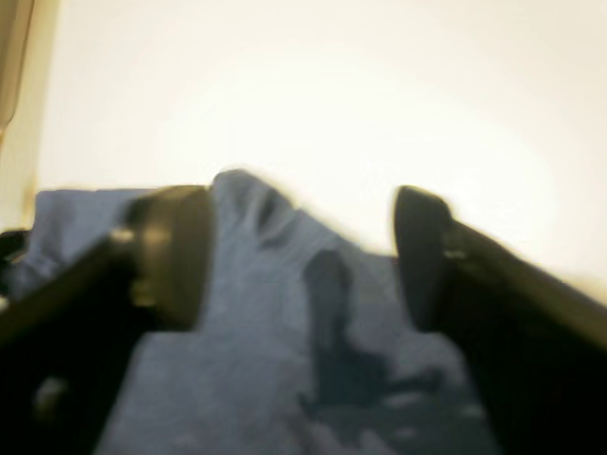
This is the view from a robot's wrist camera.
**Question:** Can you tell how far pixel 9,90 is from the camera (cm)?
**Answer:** Approx. 50.1 centimetres.

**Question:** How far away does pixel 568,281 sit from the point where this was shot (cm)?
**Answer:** Approx. 16.1 centimetres.

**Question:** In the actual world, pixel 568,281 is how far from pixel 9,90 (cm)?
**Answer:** Approx. 67.5 centimetres.

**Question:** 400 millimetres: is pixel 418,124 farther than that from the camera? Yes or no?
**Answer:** No.

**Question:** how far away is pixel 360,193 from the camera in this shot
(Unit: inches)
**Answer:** Approx. 8.7 inches.

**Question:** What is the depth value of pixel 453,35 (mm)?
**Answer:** Approx. 203 millimetres.

